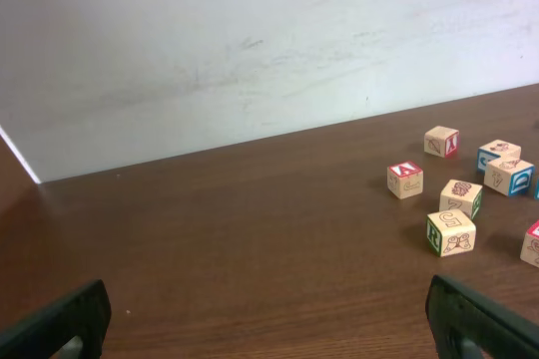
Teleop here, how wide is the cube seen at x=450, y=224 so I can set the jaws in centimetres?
4.2 cm.

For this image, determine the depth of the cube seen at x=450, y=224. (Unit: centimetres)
29.2 cm.

